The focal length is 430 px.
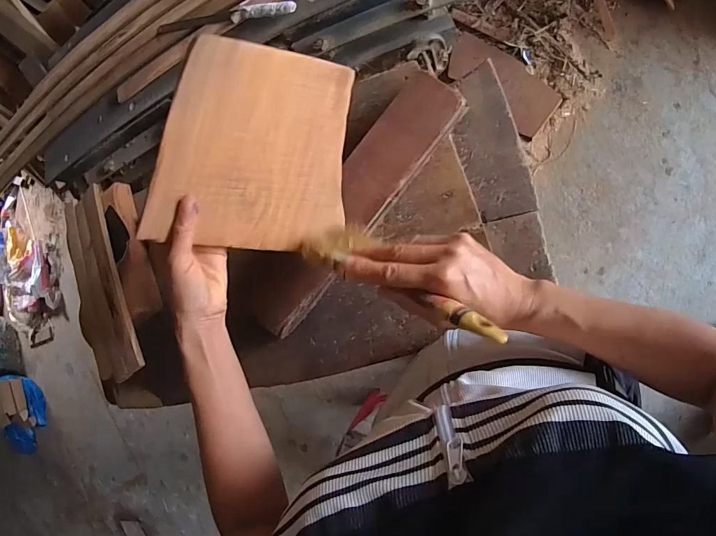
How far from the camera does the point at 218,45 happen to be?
0.33 m

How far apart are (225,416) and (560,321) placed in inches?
11.92

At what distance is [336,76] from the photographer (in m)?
0.40

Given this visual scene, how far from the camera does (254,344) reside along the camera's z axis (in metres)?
0.56

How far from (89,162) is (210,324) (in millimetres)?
708

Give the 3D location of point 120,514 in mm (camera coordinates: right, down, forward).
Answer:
(-1271, 1346, 1790)

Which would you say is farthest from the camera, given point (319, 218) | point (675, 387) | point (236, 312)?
point (236, 312)

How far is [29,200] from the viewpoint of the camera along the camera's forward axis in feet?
6.74

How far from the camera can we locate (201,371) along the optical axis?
0.37 m

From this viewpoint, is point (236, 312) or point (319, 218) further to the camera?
point (236, 312)

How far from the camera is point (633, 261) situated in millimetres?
1139

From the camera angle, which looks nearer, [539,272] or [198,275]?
[198,275]

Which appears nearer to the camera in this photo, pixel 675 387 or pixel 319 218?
pixel 675 387

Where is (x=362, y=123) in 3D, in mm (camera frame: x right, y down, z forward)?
(6, -182, 523)

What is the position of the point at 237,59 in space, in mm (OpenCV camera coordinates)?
(-109, -187, 345)

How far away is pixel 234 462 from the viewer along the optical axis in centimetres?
34.4

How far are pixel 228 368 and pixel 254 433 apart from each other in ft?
0.22

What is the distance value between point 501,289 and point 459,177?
0.19m

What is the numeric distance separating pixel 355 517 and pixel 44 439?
276.2 centimetres

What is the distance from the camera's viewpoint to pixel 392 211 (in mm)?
512

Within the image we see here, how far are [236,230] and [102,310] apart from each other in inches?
13.70

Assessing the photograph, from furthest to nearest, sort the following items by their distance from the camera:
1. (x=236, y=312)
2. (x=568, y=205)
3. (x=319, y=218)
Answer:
1. (x=568, y=205)
2. (x=236, y=312)
3. (x=319, y=218)

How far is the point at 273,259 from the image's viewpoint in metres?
0.53
